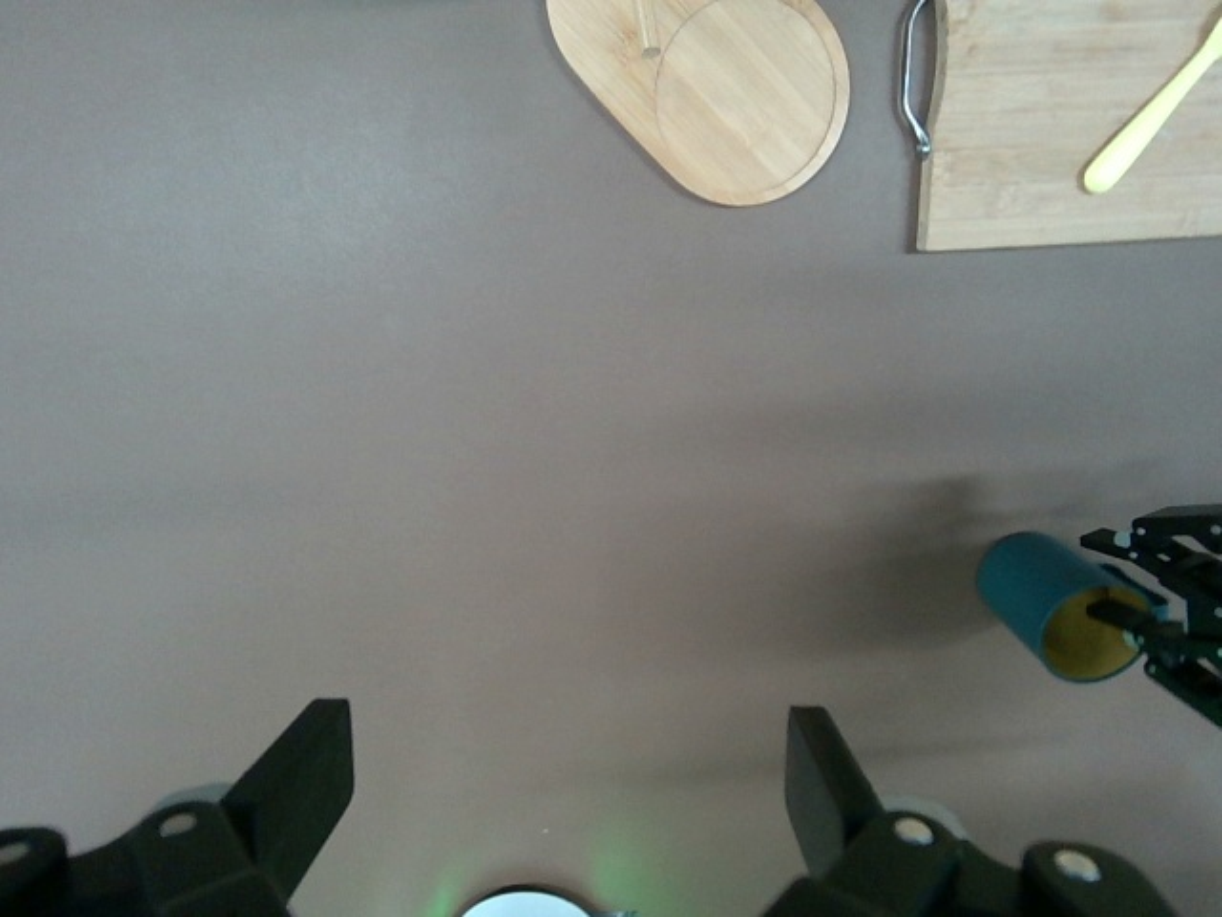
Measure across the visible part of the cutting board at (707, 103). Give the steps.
Actual span ≈ 16.1 cm
Edges: (602, 103), (846, 103)
Apparent span = 846 - 602 = 244 px
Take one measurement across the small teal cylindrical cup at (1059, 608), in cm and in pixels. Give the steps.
Actual span ≈ 7.8 cm
Edges: (1033, 652), (1087, 562)
Apparent span = sqrt((1087 - 1033)^2 + (652 - 562)^2) = 105 px
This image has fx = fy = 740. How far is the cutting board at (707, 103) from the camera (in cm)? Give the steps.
Depth = focal length * actual span / apparent span = 740 * 16.1 / 244 = 48.8 cm
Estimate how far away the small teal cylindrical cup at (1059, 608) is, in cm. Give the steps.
Depth = focal length * actual span / apparent span = 740 * 7.8 / 105 = 55.0 cm
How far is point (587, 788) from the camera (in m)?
0.657
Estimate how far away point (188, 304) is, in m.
0.517
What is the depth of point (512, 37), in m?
0.474
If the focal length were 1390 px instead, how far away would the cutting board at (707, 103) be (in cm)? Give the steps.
Depth = focal length * actual span / apparent span = 1390 * 16.1 / 244 = 91.7 cm
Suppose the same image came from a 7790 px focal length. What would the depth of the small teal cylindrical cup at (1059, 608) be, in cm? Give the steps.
Depth = focal length * actual span / apparent span = 7790 * 7.8 / 105 = 578.7 cm
